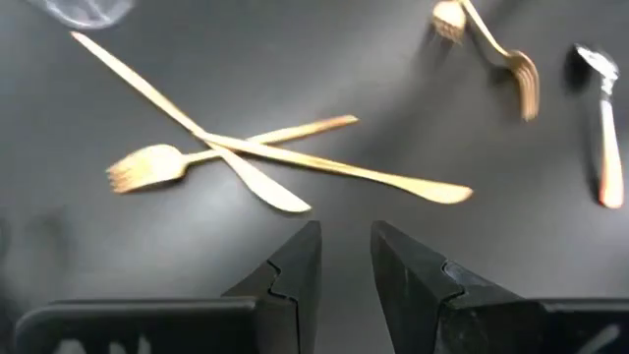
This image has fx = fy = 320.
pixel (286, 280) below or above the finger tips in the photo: Below.
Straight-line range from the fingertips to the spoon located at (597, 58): 37.8 centimeters.
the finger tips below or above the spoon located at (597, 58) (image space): Below.
